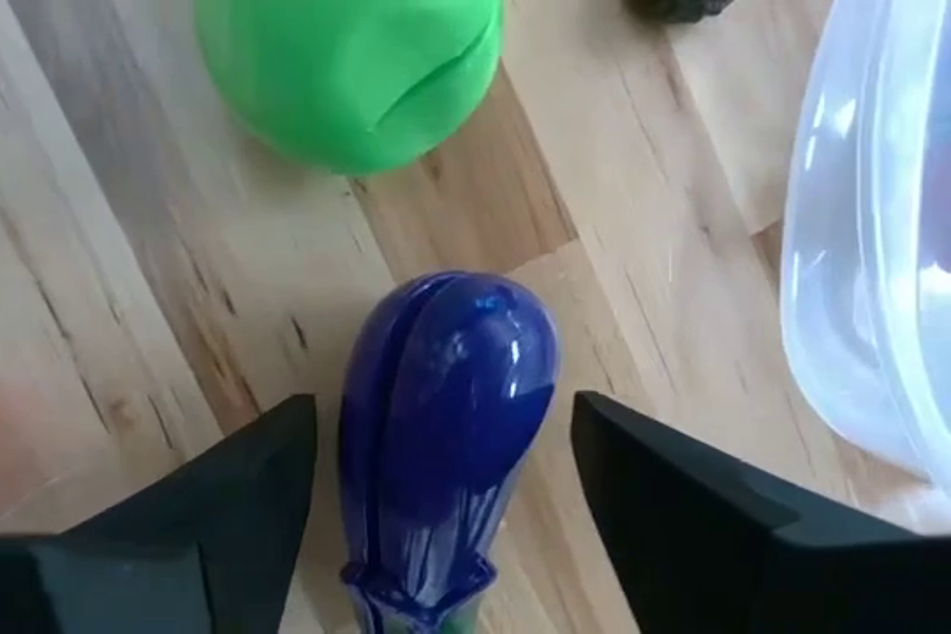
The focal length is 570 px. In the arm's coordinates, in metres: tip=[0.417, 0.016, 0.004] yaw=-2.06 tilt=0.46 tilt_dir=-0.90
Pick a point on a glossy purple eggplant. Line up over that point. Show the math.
Glossy purple eggplant: at (444, 423)
Where the gripper would land: (452, 418)
Offset right in the picture ≈ -0.008 m
Offset up in the picture ≈ 0.002 m
Picture right, in the arm's axes = (cos(yaw), sin(yaw)) = (cos(-2.06), sin(-2.06)) = (-0.470, -0.883)
Picture up, in the arm's axes = (-sin(yaw), cos(yaw)) = (0.883, -0.470)
Move = offset right × picture right + offset up × picture up = -0.008 × (-0.470, -0.883) + 0.002 × (0.883, -0.470) = (0.006, 0.006) m
New position = tip + move = (0.417, 0.016) + (0.006, 0.006) = (0.423, 0.022) m
Distance to move = √(0.006² + 0.006²) = 0.008 m
Already lined up (within 0.02 m)? 0.008 < 0.02, so yes
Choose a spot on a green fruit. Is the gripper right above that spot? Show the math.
Green fruit: at (347, 73)
Where the gripper would land: (452, 418)
Offset right in the picture ≈ -0.023 m
Offset up in the picture ≈ 0.052 m
Picture right, in the arm's axes = (cos(yaw), sin(yaw)) = (cos(-2.06), sin(-2.06)) = (-0.470, -0.883)
Picture up, in the arm's axes = (-sin(yaw), cos(yaw)) = (0.883, -0.470)
Move = offset right × picture right + offset up × picture up = -0.023 × (-0.470, -0.883) + 0.052 × (0.883, -0.470) = (0.057, -0.004) m
New position = tip + move = (0.417, 0.016) + (0.057, -0.004) = (0.474, 0.012) m
Distance to move = √(0.057² + (-0.004)²) = 0.057 m
Lined up (within 0.02 m)? 0.057 ≥ 0.02, so no
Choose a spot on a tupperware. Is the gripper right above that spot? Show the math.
Tupperware: at (863, 249)
Where the gripper would land: (452, 418)
Offset right in the picture ≈ 0.117 m
Offset up in the picture ≈ 0.041 m
Picture right, in the arm's axes = (cos(yaw), sin(yaw)) = (cos(-2.06), sin(-2.06)) = (-0.470, -0.883)
Picture up, in the arm's axes = (-sin(yaw), cos(yaw)) = (0.883, -0.470)
Move = offset right × picture right + offset up × picture up = 0.117 × (-0.470, -0.883) + 0.041 × (0.883, -0.470) = (-0.019, -0.123) m
New position = tip + move = (0.417, 0.016) + (-0.019, -0.123) = (0.398, -0.107) m
Distance to move = √((-0.019)² + (-0.123)²) = 0.124 m
Lined up (within 0.02 m)? 0.124 ≥ 0.02, so no
